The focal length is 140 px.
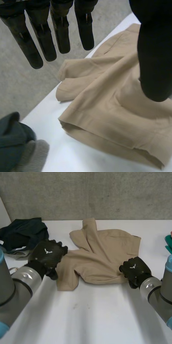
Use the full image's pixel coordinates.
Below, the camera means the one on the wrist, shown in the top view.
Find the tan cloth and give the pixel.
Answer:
[114, 107]

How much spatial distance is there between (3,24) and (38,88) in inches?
12.18

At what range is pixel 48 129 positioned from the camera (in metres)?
0.422

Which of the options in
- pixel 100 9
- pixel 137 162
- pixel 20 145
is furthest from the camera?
pixel 100 9

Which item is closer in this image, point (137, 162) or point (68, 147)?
point (137, 162)

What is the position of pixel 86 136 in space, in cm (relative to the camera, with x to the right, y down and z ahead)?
(0.0, 10.9, 30.1)

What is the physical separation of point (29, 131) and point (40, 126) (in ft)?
0.178

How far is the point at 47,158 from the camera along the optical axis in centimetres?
32.4

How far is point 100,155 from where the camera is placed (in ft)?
0.816

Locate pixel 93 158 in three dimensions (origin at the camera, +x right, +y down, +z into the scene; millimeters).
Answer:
(13, 131, 252)

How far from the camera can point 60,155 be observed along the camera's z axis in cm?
30.7

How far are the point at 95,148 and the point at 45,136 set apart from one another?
19.3cm

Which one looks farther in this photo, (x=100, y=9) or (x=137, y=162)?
(x=100, y=9)

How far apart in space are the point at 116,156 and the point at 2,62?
58.5 centimetres

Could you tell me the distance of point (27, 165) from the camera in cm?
29.7

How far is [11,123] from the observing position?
1.200 ft

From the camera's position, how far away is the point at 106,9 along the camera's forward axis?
32.76 inches

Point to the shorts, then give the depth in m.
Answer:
(3,143), 0.276 m

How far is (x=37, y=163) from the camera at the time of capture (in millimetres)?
306
